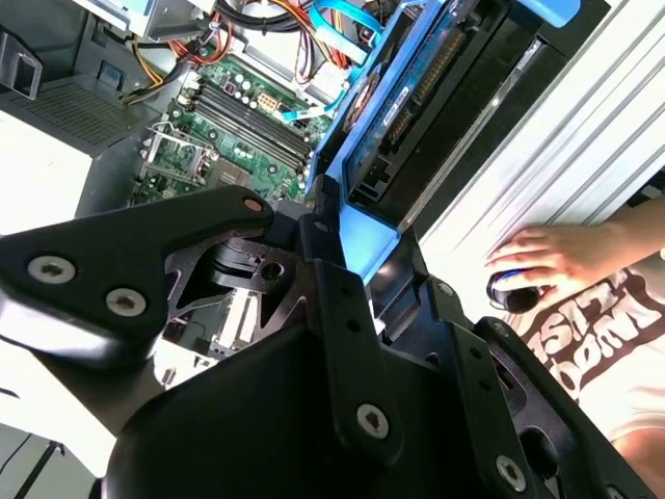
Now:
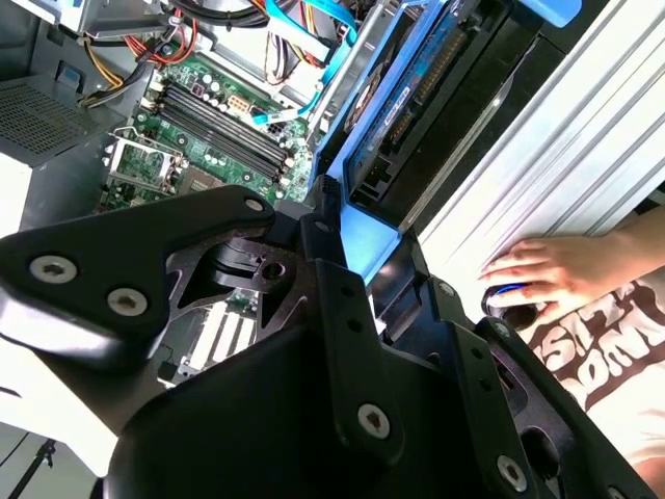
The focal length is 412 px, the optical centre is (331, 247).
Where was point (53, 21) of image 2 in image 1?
[124, 27]
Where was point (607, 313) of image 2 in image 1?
[602, 301]
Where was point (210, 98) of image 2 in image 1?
[241, 96]
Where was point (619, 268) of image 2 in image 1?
[613, 256]
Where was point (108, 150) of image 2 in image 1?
[146, 143]
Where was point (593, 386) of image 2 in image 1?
[587, 367]
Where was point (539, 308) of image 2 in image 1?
[540, 291]
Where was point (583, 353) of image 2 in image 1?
[579, 338]
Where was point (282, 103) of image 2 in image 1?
[306, 101]
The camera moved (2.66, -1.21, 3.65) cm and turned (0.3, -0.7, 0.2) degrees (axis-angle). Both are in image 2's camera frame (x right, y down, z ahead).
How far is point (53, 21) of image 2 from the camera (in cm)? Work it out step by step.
Same point in image 1: (124, 27)
Lens distortion: small
With the camera's turn undone = (124, 27) rotated by (-0.3, 0.7, -0.2) degrees = (130, 32)
Shift in x = 130 - 53 = 77 px
Pixels from centre = 130 - 331 = -201 px
Depth = (focal length * move right - pixels from centre * move ahead) / shift = (412 * 2.66 - (-201) * 3.65) / 77 = (1095.92 - (-733.65)) / 77 = 1829.57 / 77 = 23.8 cm
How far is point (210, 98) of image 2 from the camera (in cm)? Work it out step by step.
Same point in image 1: (241, 96)
Lens distortion: small
With the camera's turn undone = (241, 96) rotated by (-0.3, 0.7, -0.2) degrees = (246, 99)
Shift in x = 246 - 210 = 36 px
Pixels from centre = 246 - 331 = -85 px
Depth = (focal length * move right - pixels from centre * move ahead) / shift = (412 * 2.66 - (-85) * 3.65) / 36 = (1095.92 - (-310.25)) / 36 = 1406.17 / 36 = 39.1 cm
